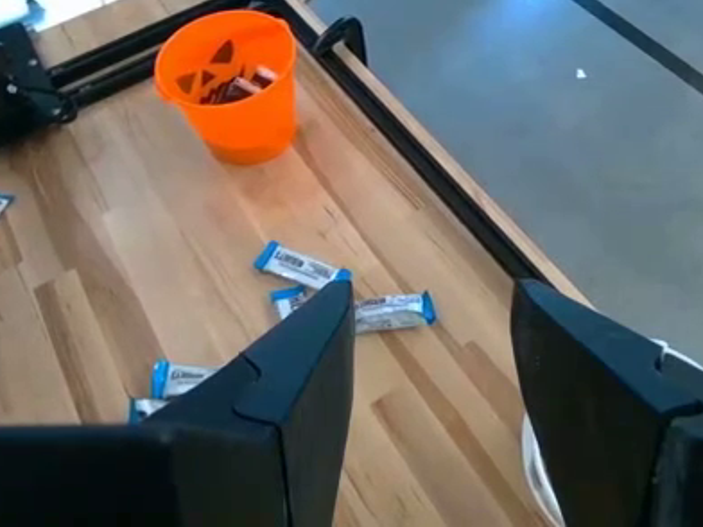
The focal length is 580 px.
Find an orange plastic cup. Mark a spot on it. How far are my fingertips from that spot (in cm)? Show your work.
Where the fingertips would meet: at (443, 303), depth ≈ 10.9 cm
Orange plastic cup: at (237, 42), depth ≈ 67.4 cm
Forward = object depth − fingertip depth = 67.4 − 10.9 = 56.5 cm
Right of the fingertips ≈ -18.4 cm
Down from the fingertips ≈ -20.7 cm
Distance = √(forward² + right² + down²) = √(56.5² + (-18.4)² + (-20.7)²) = 62.9 cm
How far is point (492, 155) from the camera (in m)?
1.760
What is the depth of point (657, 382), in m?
0.066
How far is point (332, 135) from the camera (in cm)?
69.5
